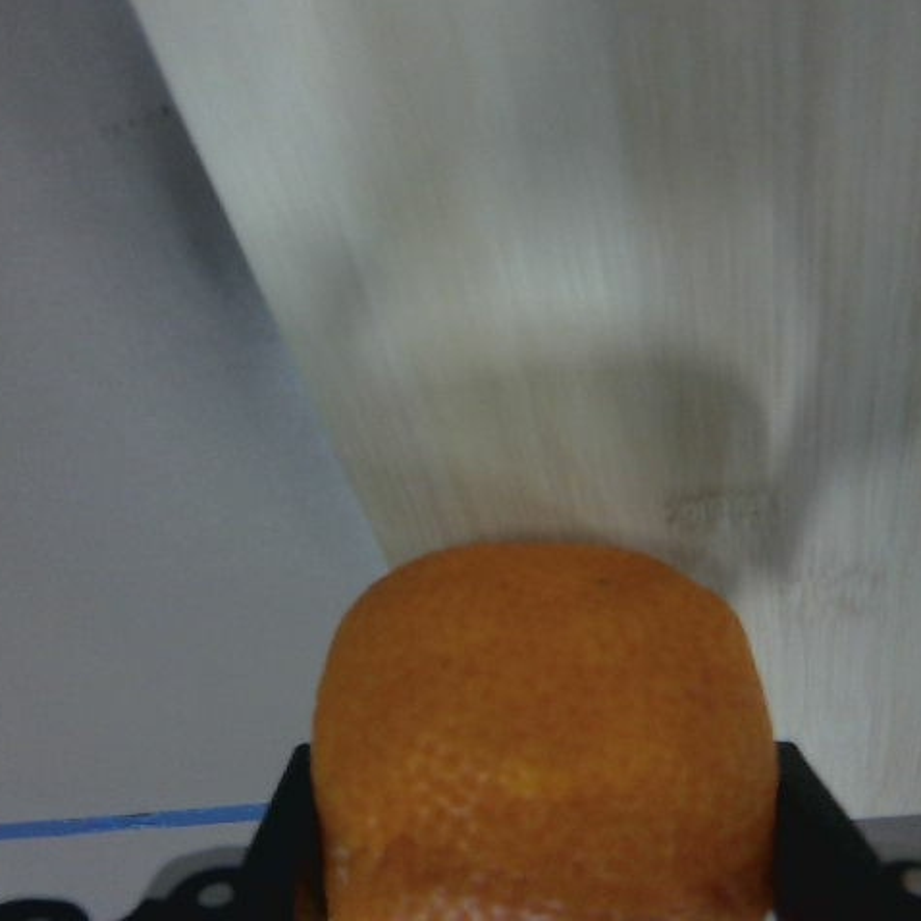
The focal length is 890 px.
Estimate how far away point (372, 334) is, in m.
0.137
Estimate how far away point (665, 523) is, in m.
0.159
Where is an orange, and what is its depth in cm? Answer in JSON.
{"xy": [544, 746], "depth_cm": 11.5}
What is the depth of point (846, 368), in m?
0.135
